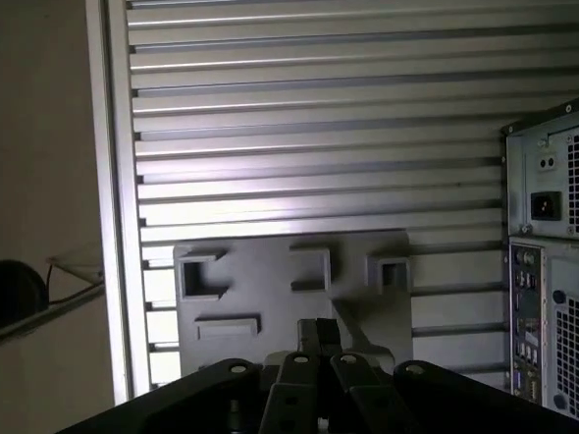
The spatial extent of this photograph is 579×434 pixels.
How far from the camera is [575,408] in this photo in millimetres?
277

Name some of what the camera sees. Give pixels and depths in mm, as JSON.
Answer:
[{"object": "grey fixture tray", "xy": [266, 295], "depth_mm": 354}]

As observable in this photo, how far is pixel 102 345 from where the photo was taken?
1.123m

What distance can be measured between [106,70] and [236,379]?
34.6 cm

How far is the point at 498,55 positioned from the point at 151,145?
0.329 meters

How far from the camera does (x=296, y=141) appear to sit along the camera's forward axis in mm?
359

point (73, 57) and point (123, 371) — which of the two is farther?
point (73, 57)

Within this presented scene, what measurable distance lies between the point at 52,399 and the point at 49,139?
77.0 centimetres

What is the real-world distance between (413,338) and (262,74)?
11.18 inches

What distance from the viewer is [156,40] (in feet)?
1.169

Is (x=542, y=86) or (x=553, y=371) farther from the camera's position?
(x=542, y=86)

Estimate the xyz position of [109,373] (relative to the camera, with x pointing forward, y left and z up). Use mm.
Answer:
(1127, 536, -466)

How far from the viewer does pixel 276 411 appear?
83mm

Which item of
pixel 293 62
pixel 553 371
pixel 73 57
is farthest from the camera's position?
pixel 73 57

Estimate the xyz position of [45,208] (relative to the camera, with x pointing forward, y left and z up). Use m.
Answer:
(1.135, 0.723, 0.024)

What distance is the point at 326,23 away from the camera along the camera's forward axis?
35.7 centimetres

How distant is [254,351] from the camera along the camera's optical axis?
35.4 centimetres

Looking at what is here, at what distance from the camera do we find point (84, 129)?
1.128m
